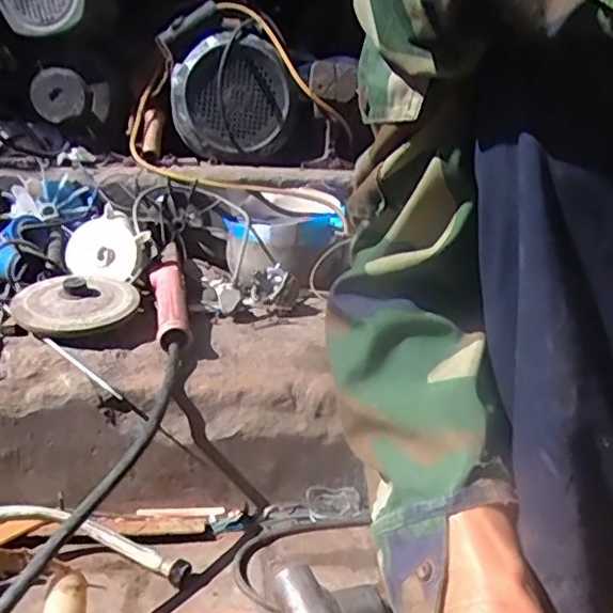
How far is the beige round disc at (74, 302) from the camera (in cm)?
77.4
